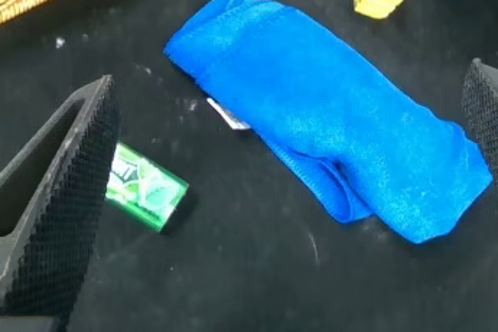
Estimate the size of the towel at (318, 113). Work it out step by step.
Physical span ≈ 19.8 cm
Edges: (189, 19), (459, 217)
Span in pixels = √((459 − 189)² + (217 − 19)²) = 335 px
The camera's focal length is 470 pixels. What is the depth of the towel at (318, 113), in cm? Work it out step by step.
Distance = focal length × physical span / span in pixels = 470 × 19.8 / 335 = 27.8 cm
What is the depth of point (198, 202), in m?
0.277
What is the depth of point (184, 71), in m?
0.288
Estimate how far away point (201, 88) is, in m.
0.305
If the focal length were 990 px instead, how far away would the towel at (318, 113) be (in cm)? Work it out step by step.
Distance = focal length × physical span / span in pixels = 990 × 19.8 / 335 = 58.5 cm
